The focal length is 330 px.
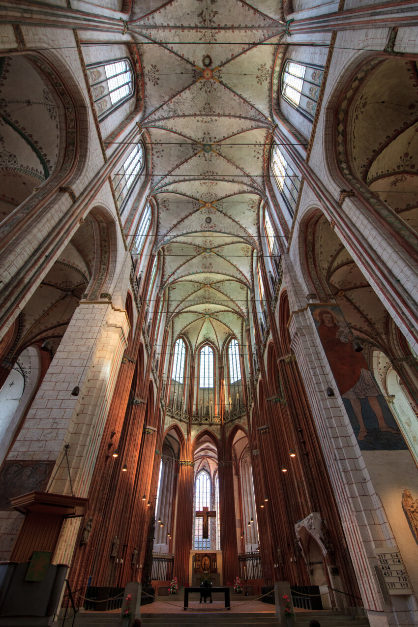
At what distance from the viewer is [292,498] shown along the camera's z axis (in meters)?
13.1

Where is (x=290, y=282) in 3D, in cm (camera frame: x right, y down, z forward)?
(279, -106, 1116)

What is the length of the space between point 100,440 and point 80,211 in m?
6.03

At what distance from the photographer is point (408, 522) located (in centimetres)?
593

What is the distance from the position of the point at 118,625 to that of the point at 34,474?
317 centimetres

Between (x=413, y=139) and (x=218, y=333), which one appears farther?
(x=218, y=333)

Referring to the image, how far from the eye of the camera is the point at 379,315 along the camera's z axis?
1483cm

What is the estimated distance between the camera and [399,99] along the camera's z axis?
8.77m

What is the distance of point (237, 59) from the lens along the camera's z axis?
45.8ft

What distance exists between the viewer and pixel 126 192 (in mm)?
13750

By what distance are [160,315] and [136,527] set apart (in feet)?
40.4

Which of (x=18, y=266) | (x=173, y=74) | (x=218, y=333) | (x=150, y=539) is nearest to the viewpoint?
(x=18, y=266)

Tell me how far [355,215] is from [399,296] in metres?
2.37

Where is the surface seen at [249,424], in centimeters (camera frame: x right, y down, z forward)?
(274, 760, 2227)

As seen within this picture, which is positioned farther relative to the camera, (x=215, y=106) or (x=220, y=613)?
(x=215, y=106)

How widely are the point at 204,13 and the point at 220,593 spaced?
2699 cm

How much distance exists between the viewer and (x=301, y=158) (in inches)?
421

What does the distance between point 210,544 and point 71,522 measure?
933 inches

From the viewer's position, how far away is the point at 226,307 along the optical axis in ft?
85.1

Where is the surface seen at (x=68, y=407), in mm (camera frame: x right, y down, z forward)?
(-3419, 2280, 7898)

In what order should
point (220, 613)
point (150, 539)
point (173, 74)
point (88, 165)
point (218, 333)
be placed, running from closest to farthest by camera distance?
point (220, 613)
point (88, 165)
point (173, 74)
point (150, 539)
point (218, 333)

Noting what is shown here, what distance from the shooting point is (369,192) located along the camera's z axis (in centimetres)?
780
